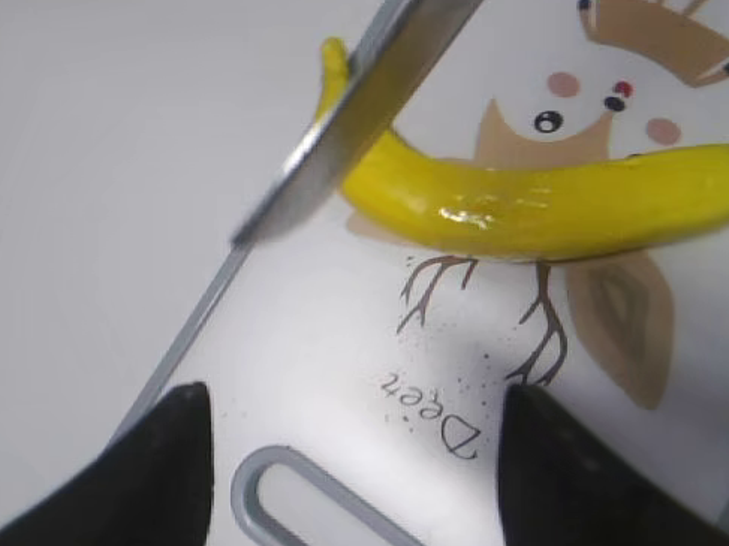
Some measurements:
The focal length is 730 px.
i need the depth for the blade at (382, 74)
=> About 319 mm from the camera.
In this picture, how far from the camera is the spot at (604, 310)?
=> Close to 294 mm.
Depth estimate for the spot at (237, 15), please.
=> Its depth is about 347 mm.
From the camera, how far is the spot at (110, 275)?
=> 343 mm or so.
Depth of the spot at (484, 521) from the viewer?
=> Roughly 294 mm.
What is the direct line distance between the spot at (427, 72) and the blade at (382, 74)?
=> Best guess: 20 mm.
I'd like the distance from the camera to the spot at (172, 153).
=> I'd say 345 mm.
